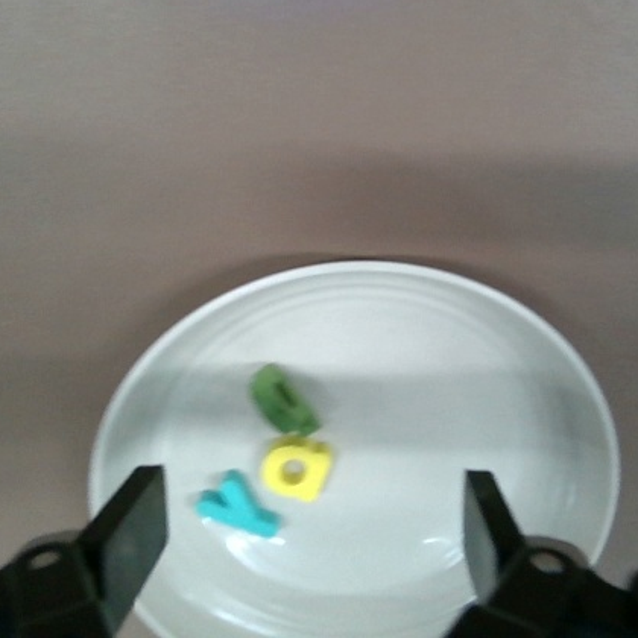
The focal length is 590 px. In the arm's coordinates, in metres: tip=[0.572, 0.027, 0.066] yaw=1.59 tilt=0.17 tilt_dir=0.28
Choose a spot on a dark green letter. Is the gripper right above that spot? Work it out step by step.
Dark green letter: pixel (283, 398)
Spot straight below the gripper: (320, 383)
Error right in the image ≈ -0.014 m
Error up in the image ≈ -0.004 m
Image right, in the arm's axes = (cos(yaw), sin(yaw)) = (cos(1.59), sin(1.59)) = (-0.019, 1.000)
Image up, in the arm's axes = (-sin(yaw), cos(yaw)) = (-1.000, -0.019)
Move = error right · image right + error up · image up = -0.014 · (-0.019, 1.000) + (-0.004) · (-1.000, -0.019) = (0.004, -0.014) m
Target = tip + move = (0.572, 0.027) + (0.004, -0.014) = (0.576, 0.013) m
Distance to move = √(0.004² + (-0.014)²) = 0.015 m
Lined up (within 0.02 m)? 0.015 < 0.02, so yes
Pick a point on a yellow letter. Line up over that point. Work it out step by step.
Yellow letter: pixel (296, 468)
Spot straight below the gripper: (320, 383)
Error right in the image ≈ -0.011 m
Error up in the image ≈ -0.039 m
Image right, in the arm's axes = (cos(yaw), sin(yaw)) = (cos(1.59), sin(1.59)) = (-0.019, 1.000)
Image up, in the arm's axes = (-sin(yaw), cos(yaw)) = (-1.000, -0.019)
Move = error right · image right + error up · image up = -0.011 · (-0.019, 1.000) + (-0.039) · (-1.000, -0.019) = (0.039, -0.010) m
Target = tip + move = (0.572, 0.027) + (0.039, -0.010) = (0.611, 0.017) m
Distance to move = √(0.039² + (-0.010)²) = 0.040 m
Already lined up (within 0.02 m)? 0.040 ≥ 0.02, so no
